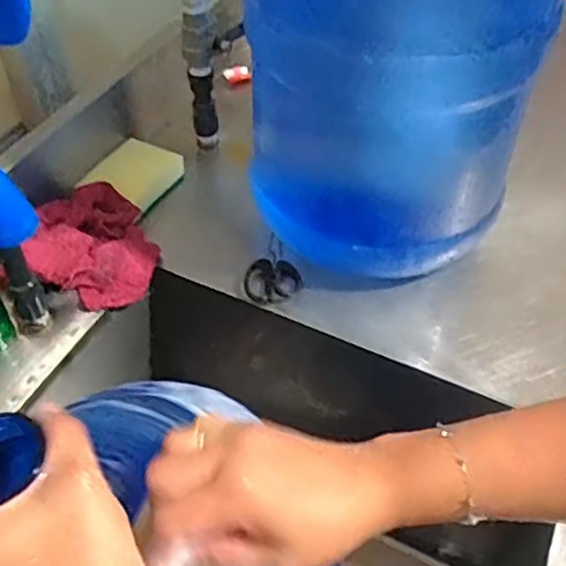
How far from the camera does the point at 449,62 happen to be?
0.467 meters

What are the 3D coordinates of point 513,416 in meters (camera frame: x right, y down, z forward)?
(0.127, 0.074, 0.369)

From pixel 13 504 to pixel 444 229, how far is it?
42.6 centimetres

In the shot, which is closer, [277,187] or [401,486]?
[401,486]

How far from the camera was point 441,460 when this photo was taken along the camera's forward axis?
351 mm

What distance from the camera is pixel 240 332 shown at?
1007 millimetres

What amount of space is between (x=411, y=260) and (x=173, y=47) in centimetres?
39.5

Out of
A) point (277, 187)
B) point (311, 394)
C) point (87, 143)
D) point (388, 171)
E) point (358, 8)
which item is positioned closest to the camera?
point (358, 8)

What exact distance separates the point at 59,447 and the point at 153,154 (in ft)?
1.653

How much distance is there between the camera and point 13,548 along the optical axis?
0.285 m

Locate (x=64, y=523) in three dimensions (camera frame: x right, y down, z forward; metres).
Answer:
(-0.098, 0.107, 0.296)

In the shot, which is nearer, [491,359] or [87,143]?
[491,359]

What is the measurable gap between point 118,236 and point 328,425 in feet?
1.654

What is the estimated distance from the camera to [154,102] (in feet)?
2.652

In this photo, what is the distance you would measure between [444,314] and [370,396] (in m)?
0.400

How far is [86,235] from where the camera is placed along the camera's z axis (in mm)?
636

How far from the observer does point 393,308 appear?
0.633m

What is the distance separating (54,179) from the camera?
2.368 feet

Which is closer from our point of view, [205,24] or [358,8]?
[358,8]

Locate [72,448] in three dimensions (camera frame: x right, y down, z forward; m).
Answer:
(-0.100, 0.078, 0.313)

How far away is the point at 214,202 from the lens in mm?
832

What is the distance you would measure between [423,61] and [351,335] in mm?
249

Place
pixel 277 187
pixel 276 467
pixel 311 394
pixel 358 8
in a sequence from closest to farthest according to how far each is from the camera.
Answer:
pixel 276 467 < pixel 358 8 < pixel 277 187 < pixel 311 394
